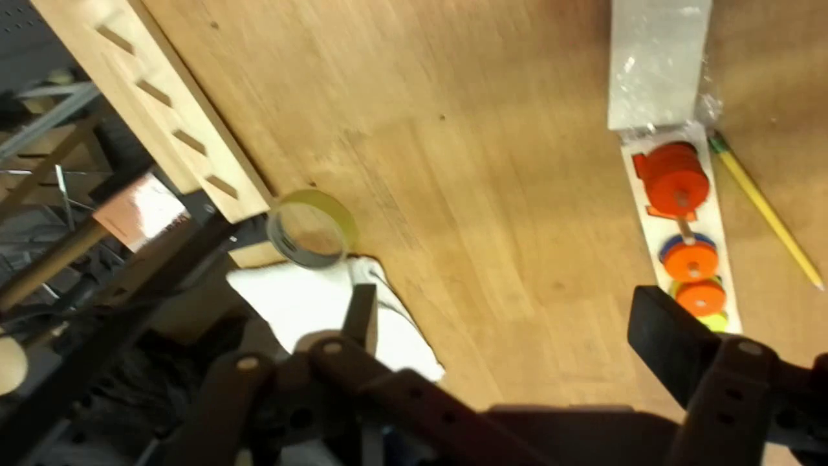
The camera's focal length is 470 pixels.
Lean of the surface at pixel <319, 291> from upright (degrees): 88
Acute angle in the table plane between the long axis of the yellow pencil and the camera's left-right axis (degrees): 44
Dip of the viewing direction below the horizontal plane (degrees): 51
